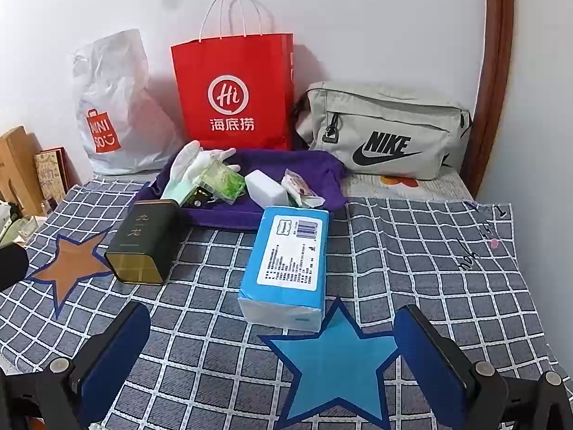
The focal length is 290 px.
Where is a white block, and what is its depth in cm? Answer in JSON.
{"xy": [265, 192], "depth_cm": 44.2}
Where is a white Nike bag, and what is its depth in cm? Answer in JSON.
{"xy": [379, 128], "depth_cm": 50.8}
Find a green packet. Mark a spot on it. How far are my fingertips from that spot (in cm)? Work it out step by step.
Where the fingertips would meet: at (275, 301), depth ≈ 12.9 cm
Green packet: at (218, 179), depth ≈ 48.3 cm
Forward = object depth − fingertip depth = 48.3 − 12.9 = 35.4 cm
Right of the fingertips ≈ -9.4 cm
Down from the fingertips ≈ -10.9 cm
Distance = √(forward² + right² + down²) = √(35.4² + (-9.4)² + (-10.9)²) = 38.2 cm
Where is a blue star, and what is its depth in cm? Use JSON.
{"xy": [337, 365], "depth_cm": 27.4}
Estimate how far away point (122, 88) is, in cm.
46.4
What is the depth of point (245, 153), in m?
0.585
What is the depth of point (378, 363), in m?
0.264
